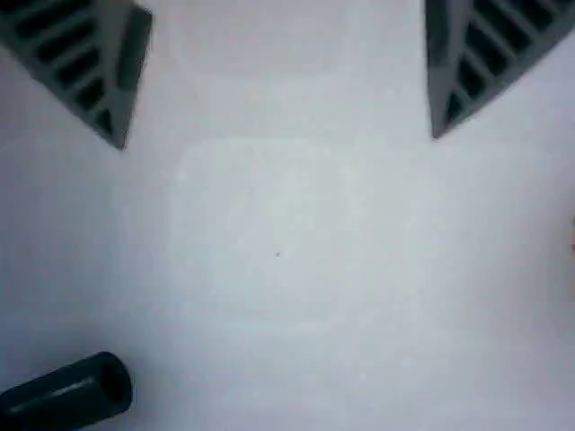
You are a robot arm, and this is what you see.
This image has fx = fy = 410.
**Work out how far the point at x=316, y=189 is from the camera's viewpoint. In metres, please. No need to be exact.**
Somewhere near 0.24 metres.

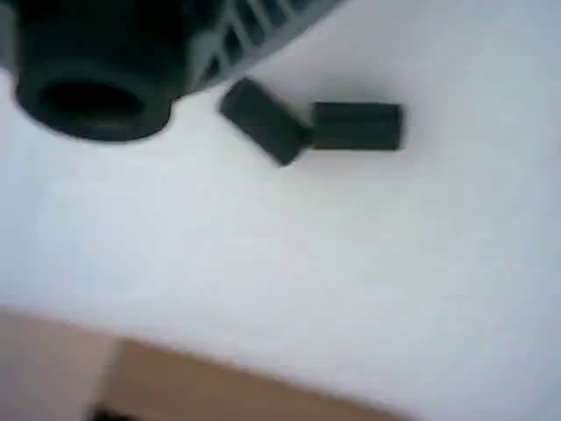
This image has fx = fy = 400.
**Work out how far the point at x=24, y=326 is from the camera's viewpoint. In metres, please. No need to be exact.**
Somewhere near 0.29 metres.

